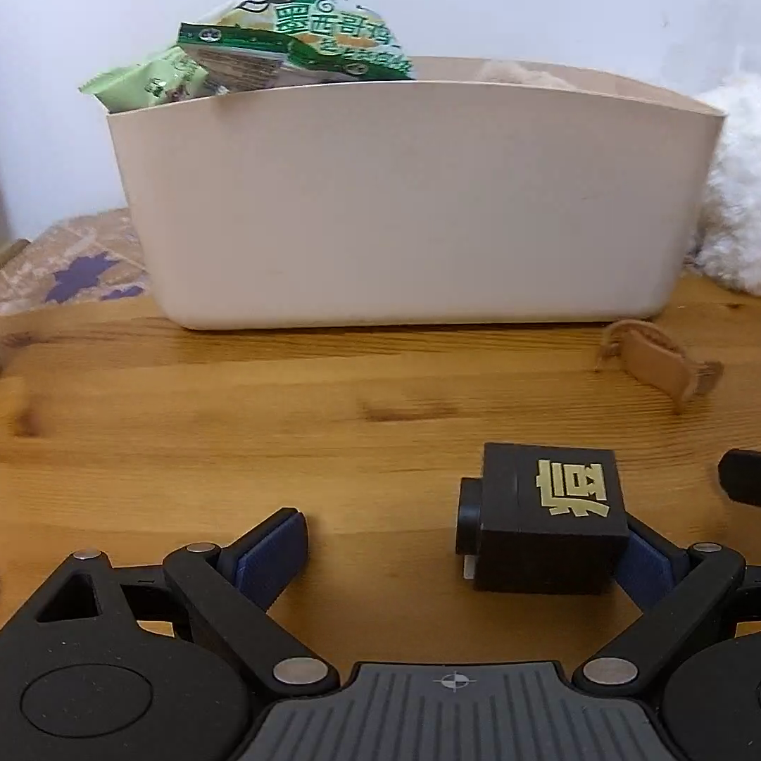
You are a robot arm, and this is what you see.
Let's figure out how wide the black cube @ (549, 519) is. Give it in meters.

0.038 m

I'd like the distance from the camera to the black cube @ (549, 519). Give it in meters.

0.125 m

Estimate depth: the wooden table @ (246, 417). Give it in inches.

8.2 in

